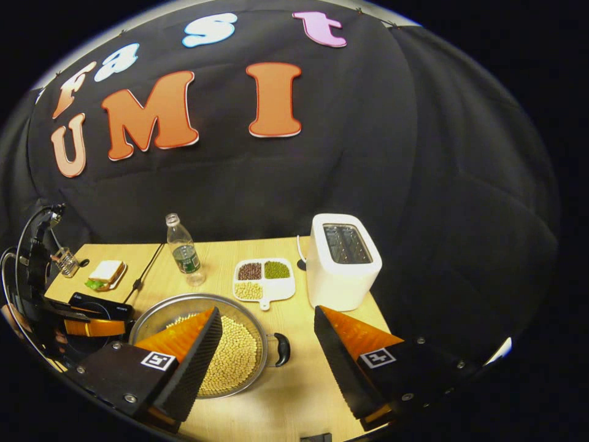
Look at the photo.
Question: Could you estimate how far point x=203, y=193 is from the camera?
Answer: 0.587 metres.

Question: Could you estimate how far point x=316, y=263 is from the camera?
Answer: 0.354 metres.

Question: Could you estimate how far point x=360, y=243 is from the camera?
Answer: 0.364 metres.

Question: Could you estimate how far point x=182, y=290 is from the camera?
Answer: 0.426 metres.

